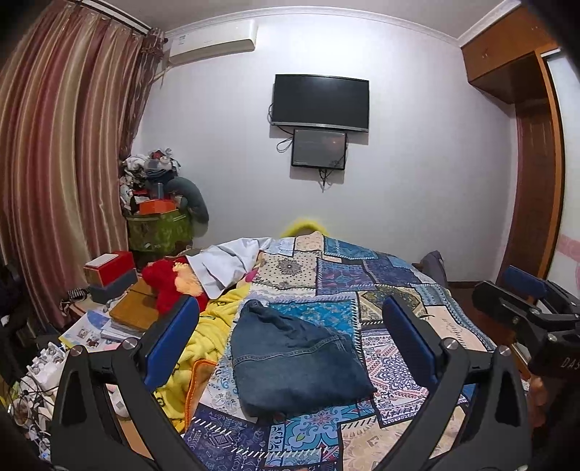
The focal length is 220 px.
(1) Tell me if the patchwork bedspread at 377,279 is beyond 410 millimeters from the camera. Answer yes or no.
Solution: Yes
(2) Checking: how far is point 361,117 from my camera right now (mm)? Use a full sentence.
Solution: In camera coordinates, point 361,117 has a depth of 1462 millimeters.
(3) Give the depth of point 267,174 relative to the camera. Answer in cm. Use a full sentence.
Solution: From where the picture was taken, point 267,174 is about 172.7 centimeters away.
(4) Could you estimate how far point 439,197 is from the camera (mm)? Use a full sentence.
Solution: The camera is separated from point 439,197 by 1591 millimeters.
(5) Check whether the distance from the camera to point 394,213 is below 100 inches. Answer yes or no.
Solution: Yes
